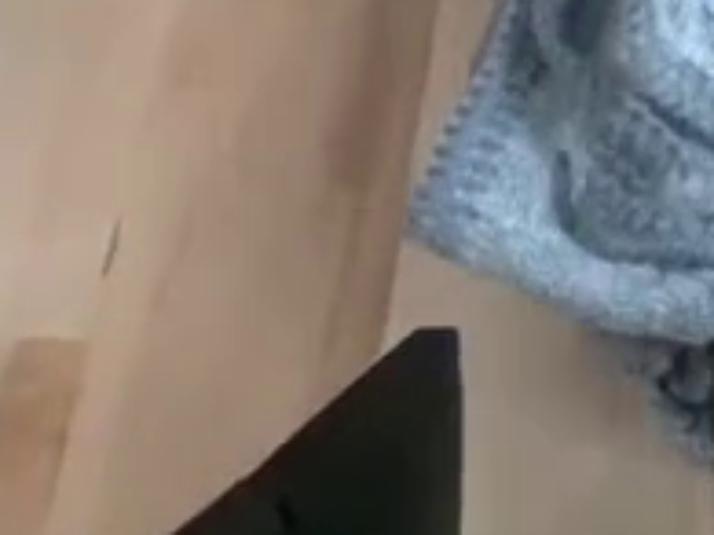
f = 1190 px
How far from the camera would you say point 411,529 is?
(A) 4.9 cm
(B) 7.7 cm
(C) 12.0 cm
B
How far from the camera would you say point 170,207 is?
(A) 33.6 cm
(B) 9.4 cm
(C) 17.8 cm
C
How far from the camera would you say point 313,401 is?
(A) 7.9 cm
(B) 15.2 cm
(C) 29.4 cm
B
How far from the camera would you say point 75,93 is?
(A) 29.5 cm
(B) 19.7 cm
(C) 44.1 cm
B
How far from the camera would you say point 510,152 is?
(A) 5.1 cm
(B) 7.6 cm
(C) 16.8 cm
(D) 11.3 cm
D
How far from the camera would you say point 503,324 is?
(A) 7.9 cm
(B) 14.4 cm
B
